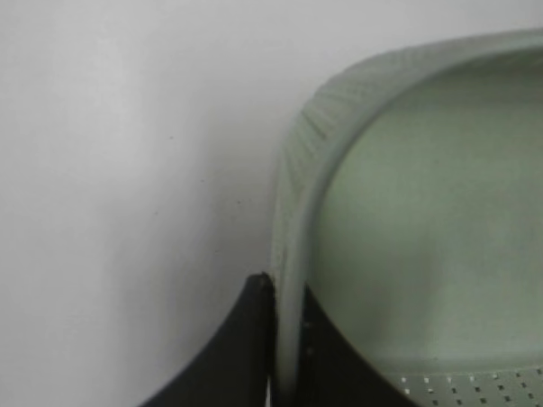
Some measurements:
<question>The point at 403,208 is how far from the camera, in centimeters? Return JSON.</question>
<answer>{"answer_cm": 19.7}</answer>
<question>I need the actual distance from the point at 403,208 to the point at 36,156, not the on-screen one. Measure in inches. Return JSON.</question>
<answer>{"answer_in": 6.8}</answer>
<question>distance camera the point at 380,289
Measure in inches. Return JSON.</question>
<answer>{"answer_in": 8.2}</answer>
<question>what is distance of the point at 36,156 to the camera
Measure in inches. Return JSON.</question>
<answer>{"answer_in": 8.2}</answer>
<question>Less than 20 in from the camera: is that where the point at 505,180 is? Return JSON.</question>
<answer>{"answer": true}</answer>
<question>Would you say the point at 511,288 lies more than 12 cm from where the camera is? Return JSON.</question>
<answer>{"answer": true}</answer>
